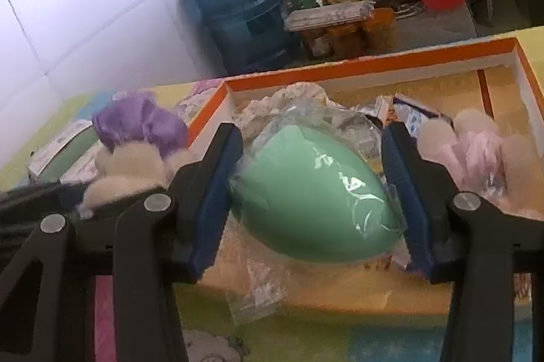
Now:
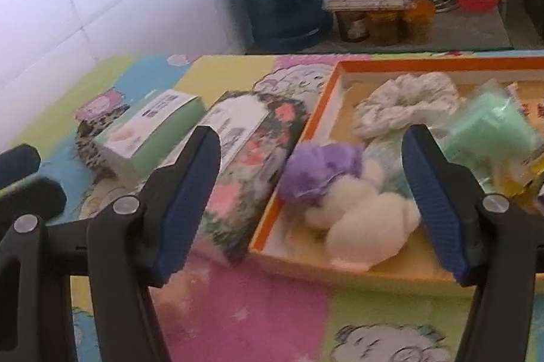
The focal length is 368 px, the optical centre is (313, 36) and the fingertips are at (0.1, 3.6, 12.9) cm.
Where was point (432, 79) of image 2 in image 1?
[294, 88]
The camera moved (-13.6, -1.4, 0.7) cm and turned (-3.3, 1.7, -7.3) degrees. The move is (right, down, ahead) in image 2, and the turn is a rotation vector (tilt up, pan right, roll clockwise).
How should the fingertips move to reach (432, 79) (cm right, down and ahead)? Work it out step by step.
In image 1: (294, 88)
Lens distortion: small
Without the rotation = (294, 88) rotated by (3.3, -1.7, 7.3) degrees = (278, 63)
Parallax in x = 278 - 432 = -154 px
Pixels from centre = 278 - 313 = -35 px
Depth = (focal length × move right - pixels from centre × move ahead) / parallax = (368 × (-13.6) - (-35) × 0.7) / (-154) = (-5004.8 - (-24.5)) / (-154) = -4980.3 / (-154) = 32.3 cm
Right of the camera ≈ 10.8 cm
Down from the camera ≈ 4.0 cm
Offset = (right, down, depth) - fingertips = (10.8, 4.0, 32.3) - (0.1, 3.6, 12.9) = (10.7, 0.4, 19.4) cm
Between the fingers? no
